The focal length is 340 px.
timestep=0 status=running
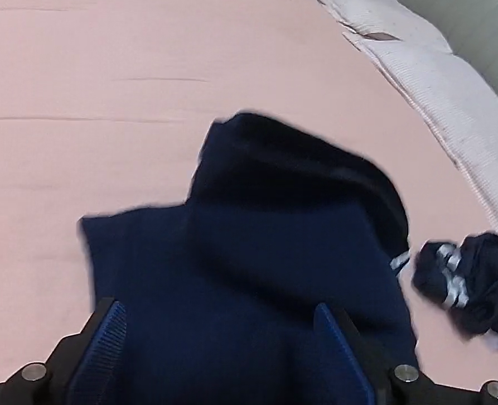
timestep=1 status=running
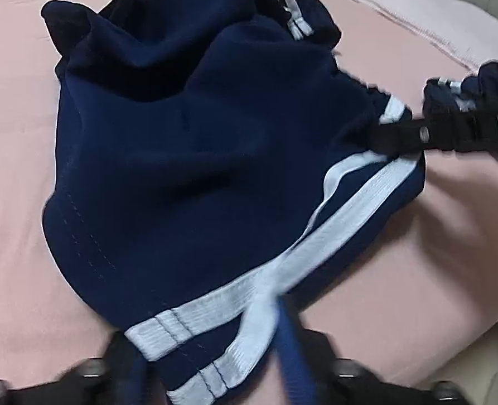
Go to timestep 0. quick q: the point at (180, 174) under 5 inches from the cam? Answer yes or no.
No
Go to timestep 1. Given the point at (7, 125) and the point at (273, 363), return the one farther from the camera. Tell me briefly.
That would be the point at (7, 125).
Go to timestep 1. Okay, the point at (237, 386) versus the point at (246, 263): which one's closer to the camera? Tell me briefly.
The point at (237, 386).
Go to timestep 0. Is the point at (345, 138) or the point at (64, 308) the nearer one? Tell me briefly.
The point at (64, 308), I think.
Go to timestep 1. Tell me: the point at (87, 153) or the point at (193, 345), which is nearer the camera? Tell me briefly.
The point at (193, 345), by the look of it.
